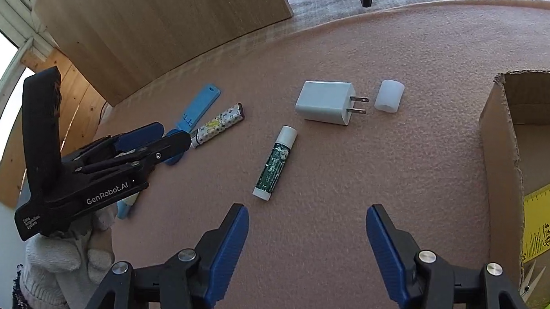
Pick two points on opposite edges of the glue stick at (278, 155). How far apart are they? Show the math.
Actual size: about 7.0 cm
Opposite edges: (259, 198), (291, 127)
Apparent size = sqrt((291 - 259)^2 + (198 - 127)^2) = 78 px
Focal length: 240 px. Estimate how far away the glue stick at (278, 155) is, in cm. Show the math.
Depth = focal length * actual size / apparent size = 240 * 7.0 / 78 = 21.5 cm
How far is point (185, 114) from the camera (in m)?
0.319
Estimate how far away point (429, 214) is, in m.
0.160
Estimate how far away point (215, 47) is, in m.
0.383
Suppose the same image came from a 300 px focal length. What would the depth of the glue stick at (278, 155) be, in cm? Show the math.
Depth = focal length * actual size / apparent size = 300 * 7.0 / 78 = 26.9 cm
